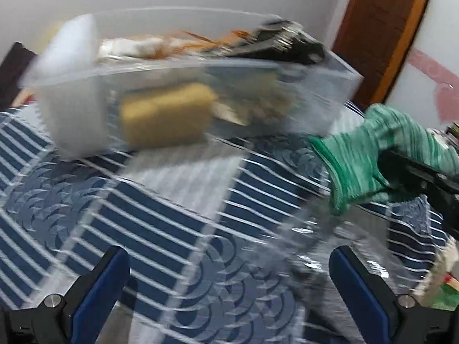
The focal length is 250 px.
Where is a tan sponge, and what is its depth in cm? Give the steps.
Pixel: (164, 116)
Edges: (121, 126), (214, 108)
Apparent size = √((214 − 121)² + (126 − 108)²) = 95 px
Real size ≈ 6.7 cm
Distance = focal length × real size ÷ apparent size = 250 × 6.7 ÷ 95 = 17.6 cm
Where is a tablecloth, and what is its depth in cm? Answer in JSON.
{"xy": [148, 233], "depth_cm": 14.3}
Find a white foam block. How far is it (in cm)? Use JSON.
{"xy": [75, 43], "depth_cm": 12.7}
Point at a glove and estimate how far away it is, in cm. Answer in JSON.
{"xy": [371, 160], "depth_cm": 13.6}
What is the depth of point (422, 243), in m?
0.180
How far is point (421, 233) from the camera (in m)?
0.187
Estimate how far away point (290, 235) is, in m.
0.161
